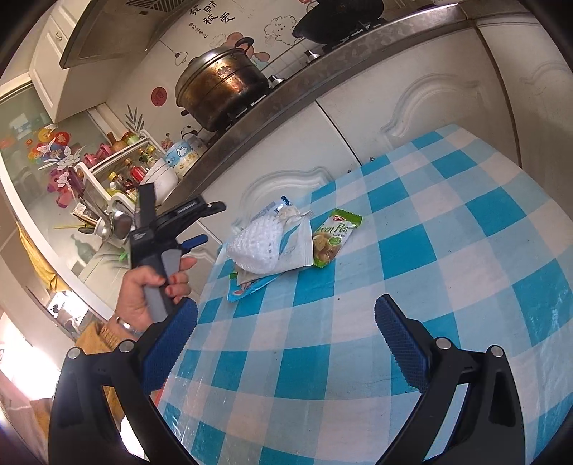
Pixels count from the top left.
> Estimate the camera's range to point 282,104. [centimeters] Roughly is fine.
33 centimeters
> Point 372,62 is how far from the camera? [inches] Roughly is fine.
11 inches
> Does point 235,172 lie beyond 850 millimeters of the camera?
No
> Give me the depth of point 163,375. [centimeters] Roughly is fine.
6 centimeters
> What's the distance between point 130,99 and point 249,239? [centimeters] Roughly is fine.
122 centimeters
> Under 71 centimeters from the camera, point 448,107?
Yes
